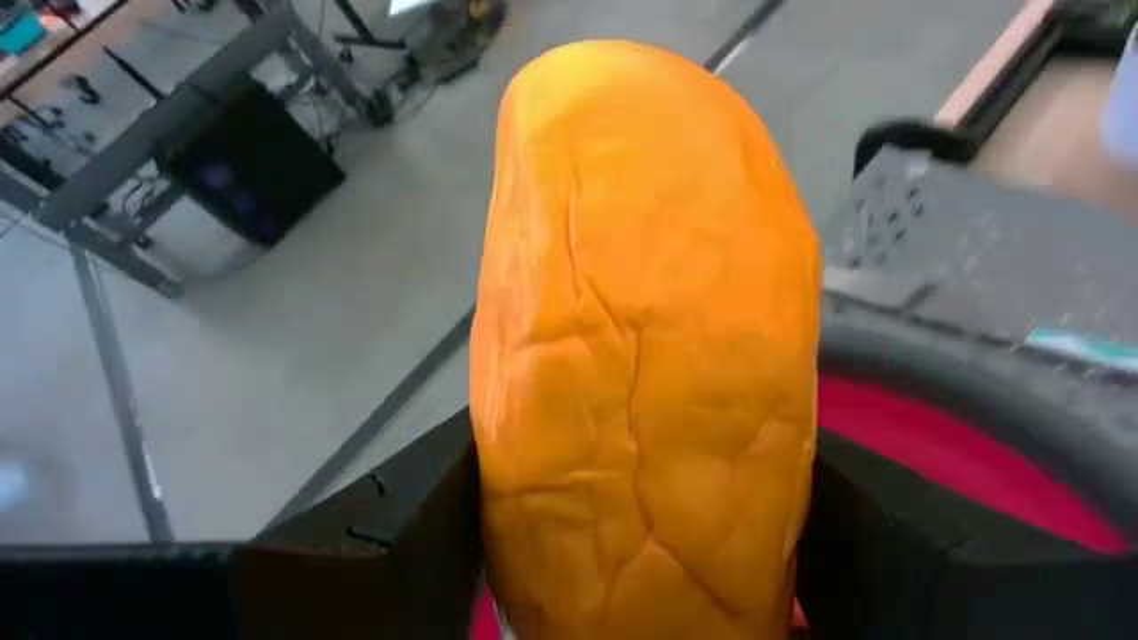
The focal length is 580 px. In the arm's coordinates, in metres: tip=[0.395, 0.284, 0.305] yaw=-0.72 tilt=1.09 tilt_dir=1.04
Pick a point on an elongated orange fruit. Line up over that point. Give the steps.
Elongated orange fruit: pixel (642, 338)
Where the gripper would land: (627, 425)
Error right in the picture ≈ 0.013 m
Error up in the picture ≈ -0.011 m (measured parallel to the ground, though from here the point appears above the landing spot)
Picture right, in the arm's axes = (cos(yaw), sin(yaw)) = (cos(-0.72), sin(-0.72)) = (0.752, -0.659)
Picture up, in the arm's axes = (-sin(yaw), cos(yaw)) = (0.659, 0.752)
Move = error right × picture right + error up × picture up = 0.013 × (0.752, -0.659) + (-0.011) × (0.659, 0.752) = (0.003, -0.017) m
Goal = tip + move = (0.395, 0.284) + (0.003, -0.017) = (0.398, 0.267) m
Length of the move = √(0.003² + (-0.017)²) = 0.017 m
Lined up to begin with (within 0.02 m)? 0.017 < 0.02, so yes
